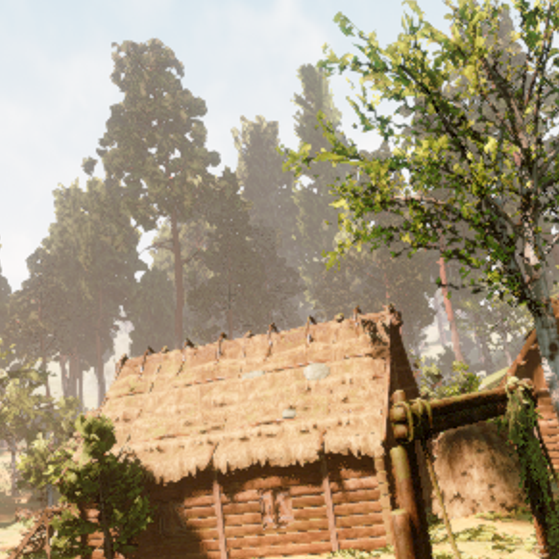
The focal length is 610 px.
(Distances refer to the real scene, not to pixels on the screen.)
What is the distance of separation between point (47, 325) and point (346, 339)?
5935 centimetres

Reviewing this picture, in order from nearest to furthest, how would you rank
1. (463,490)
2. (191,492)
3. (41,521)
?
(463,490) < (191,492) < (41,521)

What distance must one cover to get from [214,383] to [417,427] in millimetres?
17445

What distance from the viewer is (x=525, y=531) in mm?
15684

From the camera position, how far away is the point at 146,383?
26079 mm

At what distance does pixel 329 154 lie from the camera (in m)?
15.1

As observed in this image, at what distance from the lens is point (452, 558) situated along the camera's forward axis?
43.1 ft

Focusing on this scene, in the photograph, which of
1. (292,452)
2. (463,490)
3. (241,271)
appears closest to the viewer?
(463,490)

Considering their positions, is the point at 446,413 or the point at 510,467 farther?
the point at 510,467

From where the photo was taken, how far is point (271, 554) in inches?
804

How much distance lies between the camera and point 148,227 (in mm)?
75361

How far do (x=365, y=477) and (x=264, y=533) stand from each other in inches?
159

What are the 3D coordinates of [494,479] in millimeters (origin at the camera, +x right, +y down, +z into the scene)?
(6743, 6245, 18439)

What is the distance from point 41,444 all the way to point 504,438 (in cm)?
2937

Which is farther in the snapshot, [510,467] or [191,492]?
[191,492]

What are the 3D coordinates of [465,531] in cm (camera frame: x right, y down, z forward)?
(496, 666, 1567)

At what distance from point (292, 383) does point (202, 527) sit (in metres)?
5.85

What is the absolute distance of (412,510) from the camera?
24.1 feet

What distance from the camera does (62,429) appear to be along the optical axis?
58539mm

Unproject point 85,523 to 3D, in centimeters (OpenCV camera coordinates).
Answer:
(-593, 766, 1963)

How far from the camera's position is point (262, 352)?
2502 centimetres

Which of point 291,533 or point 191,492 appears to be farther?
point 191,492

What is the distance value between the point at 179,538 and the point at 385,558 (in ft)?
31.1
